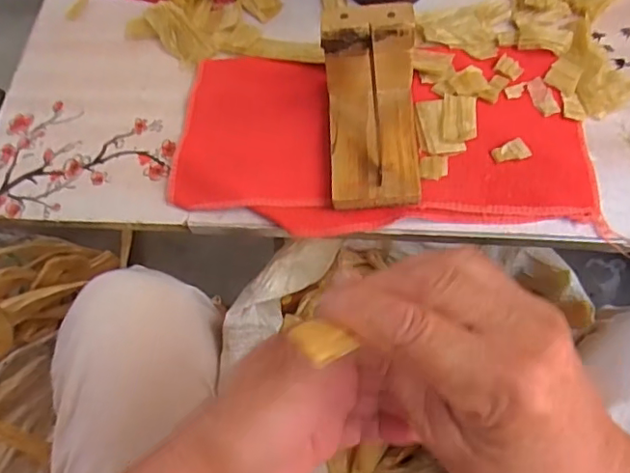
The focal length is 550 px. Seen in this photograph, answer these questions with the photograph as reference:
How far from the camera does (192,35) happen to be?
46.3 centimetres

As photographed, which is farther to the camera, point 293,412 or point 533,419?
point 293,412

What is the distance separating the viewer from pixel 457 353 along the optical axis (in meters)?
0.178

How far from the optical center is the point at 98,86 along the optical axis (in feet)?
1.543

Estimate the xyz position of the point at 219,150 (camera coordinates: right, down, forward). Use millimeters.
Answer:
(-69, -63, 411)

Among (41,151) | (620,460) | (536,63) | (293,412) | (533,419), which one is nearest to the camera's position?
(533,419)

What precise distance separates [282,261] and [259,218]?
0.058 metres

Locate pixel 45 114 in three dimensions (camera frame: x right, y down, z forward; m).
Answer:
(-0.216, -0.099, 0.465)

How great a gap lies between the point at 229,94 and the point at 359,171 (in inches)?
4.97

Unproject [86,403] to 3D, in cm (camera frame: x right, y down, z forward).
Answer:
(-14.9, 10.9, 37.6)

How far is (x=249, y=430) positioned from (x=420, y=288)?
95mm

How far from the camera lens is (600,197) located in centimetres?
36.2

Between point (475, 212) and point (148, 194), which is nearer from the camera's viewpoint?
point (475, 212)

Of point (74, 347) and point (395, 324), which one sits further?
point (74, 347)

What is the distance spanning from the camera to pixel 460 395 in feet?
0.585

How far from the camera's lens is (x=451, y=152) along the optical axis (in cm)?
38.8

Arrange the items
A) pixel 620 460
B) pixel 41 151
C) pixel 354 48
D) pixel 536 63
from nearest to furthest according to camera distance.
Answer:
pixel 620 460
pixel 354 48
pixel 536 63
pixel 41 151

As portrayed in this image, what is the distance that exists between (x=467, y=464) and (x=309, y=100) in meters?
0.297

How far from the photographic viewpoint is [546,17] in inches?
16.83

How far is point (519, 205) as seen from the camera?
1.199ft

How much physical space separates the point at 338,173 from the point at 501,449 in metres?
0.234

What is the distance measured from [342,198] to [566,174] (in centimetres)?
15.6

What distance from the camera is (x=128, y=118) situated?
1.482ft
